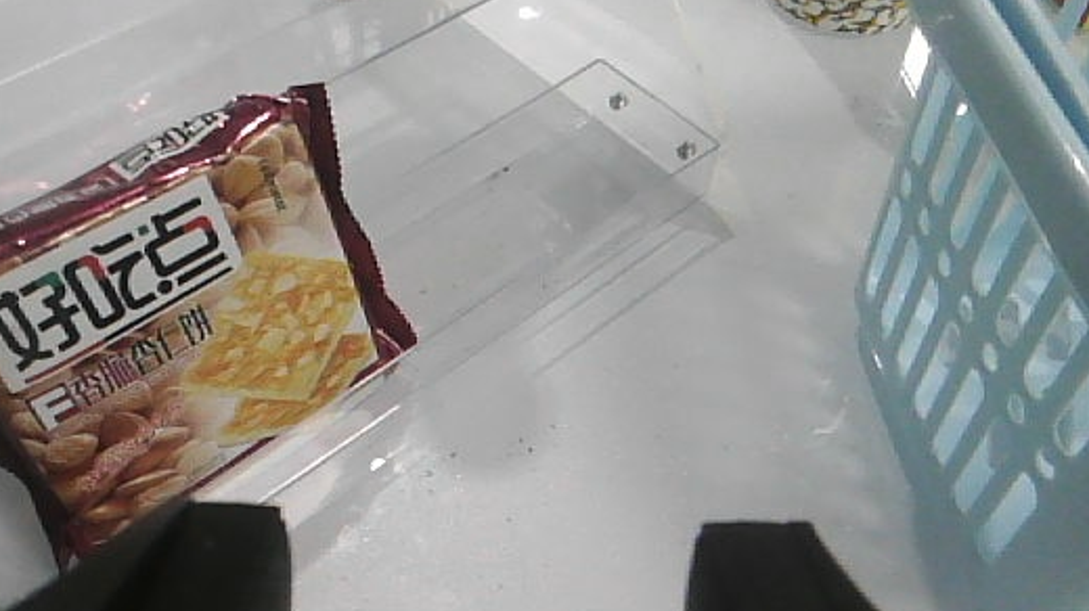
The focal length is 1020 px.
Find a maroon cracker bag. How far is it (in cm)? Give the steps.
Position in the image: (151, 319)
Opposite edges: (86, 177), (251, 451)
Apparent size = √((251 − 86)² + (451 − 177)²) = 320 px
Physical size ≈ 11.0 cm
Distance from the camera = focal length × physical size / apparent size = 1020 × 11.0 / 320 = 35.1 cm
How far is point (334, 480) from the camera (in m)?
0.392
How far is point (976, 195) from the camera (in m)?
0.314
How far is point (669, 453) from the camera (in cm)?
40.3
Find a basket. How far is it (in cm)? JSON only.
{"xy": [1016, 285], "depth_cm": 29.7}
